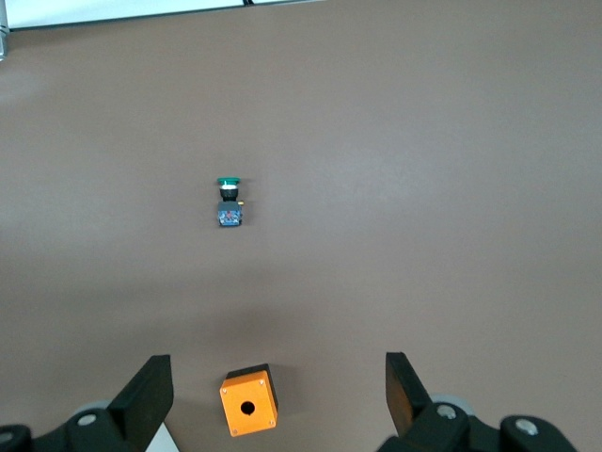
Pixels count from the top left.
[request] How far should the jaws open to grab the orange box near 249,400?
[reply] about 8.1 centimetres
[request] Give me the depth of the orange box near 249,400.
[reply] about 55.2 centimetres
